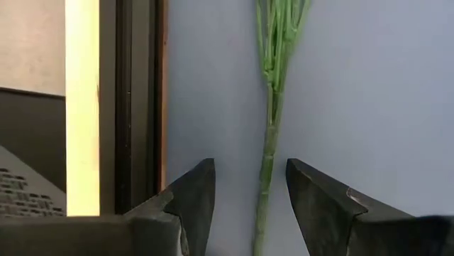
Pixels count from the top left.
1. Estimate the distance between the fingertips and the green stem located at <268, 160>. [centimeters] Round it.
about 1 cm
